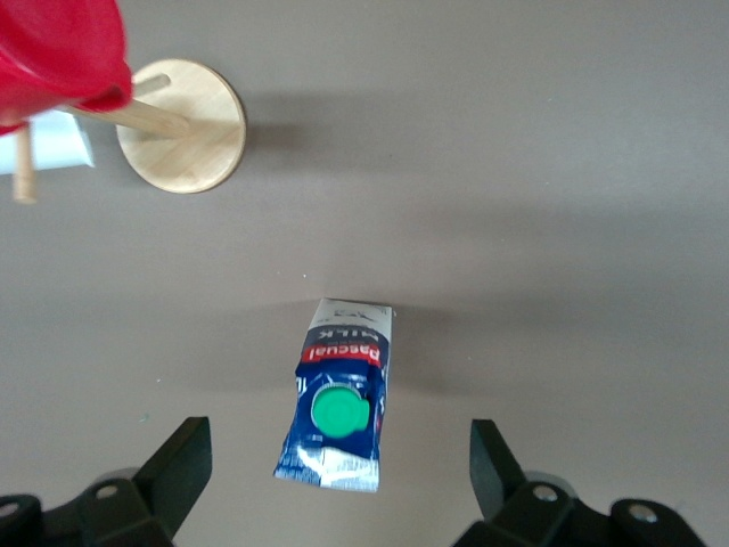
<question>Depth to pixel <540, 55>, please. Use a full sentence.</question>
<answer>The camera sees pixel <540, 55> at a depth of 41.3 centimetres.</answer>
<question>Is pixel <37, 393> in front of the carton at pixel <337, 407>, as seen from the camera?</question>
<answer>no</answer>
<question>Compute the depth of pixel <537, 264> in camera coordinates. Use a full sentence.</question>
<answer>The distance from the camera to pixel <537, 264> comes out to 45.5 centimetres.</answer>
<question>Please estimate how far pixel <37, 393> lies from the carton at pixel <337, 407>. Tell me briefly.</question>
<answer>Straight-line distance, pixel <37, 393> to the carton at pixel <337, 407>: 42.4 centimetres.</answer>
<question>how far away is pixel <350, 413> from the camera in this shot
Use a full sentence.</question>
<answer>Looking through the camera, pixel <350, 413> is about 28.0 centimetres away.</answer>
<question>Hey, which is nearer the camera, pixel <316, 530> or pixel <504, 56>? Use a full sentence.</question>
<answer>Checking pixel <316, 530> against pixel <504, 56>, the one with less depth is pixel <504, 56>.</answer>
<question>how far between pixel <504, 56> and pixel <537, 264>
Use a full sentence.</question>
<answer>The real-world distance between pixel <504, 56> and pixel <537, 264> is approximately 20.5 centimetres.</answer>
